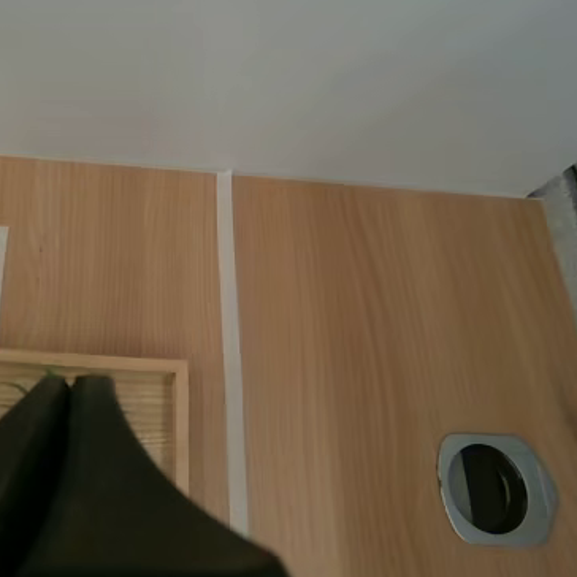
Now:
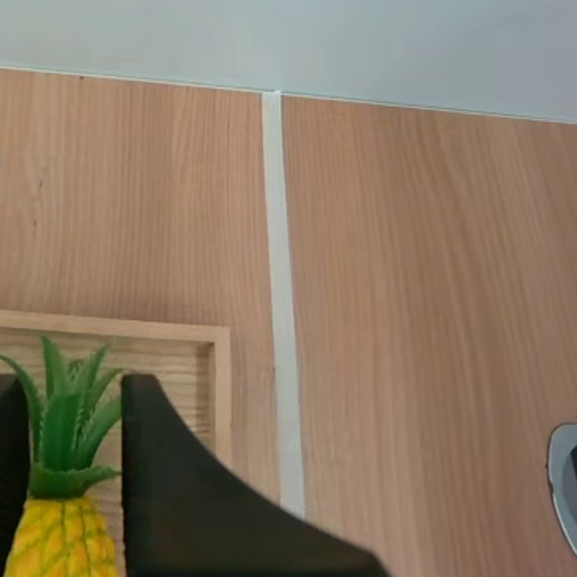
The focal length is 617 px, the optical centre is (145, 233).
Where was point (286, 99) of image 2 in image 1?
[235, 177]
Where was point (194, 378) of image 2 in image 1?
[161, 400]
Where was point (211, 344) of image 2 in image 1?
[173, 374]
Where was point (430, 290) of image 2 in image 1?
[348, 330]
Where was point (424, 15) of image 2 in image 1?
[333, 120]
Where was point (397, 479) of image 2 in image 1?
[319, 478]
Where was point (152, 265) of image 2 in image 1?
[129, 312]
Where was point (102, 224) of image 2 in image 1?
[89, 280]
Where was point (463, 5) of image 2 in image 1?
[361, 114]
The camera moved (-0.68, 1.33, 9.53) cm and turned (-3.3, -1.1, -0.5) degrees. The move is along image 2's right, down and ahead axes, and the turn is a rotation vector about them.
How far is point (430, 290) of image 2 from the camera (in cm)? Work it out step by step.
Same point in image 1: (348, 330)
Lens distortion: small
Without the rotation = (348, 330) rotated by (3.3, 1.1, 0.5) degrees = (359, 296)
Shift in x = 359 - 430 = -71 px
Pixels from centre = 359 - 145 = 214 px
Depth = (focal length * move right - pixels from centre * move ahead) / shift = (617 * (-0.68) - 214 * 9.53) / (-71) = (-419.56 - 2039.42) / (-71) = -2458.98 / (-71) = 34.6 cm
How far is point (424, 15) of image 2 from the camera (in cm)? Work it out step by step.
Same point in image 1: (333, 120)
Lens distortion: small
Without the rotation = (333, 120) rotated by (3.3, 1.1, 0.5) degrees = (350, 84)
Shift in x = 350 - 424 = -74 px
Pixels from centre = 350 - 145 = 205 px
Depth = (focal length * move right - pixels from centre * move ahead) / shift = (617 * (-0.68) - 205 * 9.53) / (-74) = (-419.56 - 1953.65) / (-74) = -2373.21 / (-74) = 32.1 cm
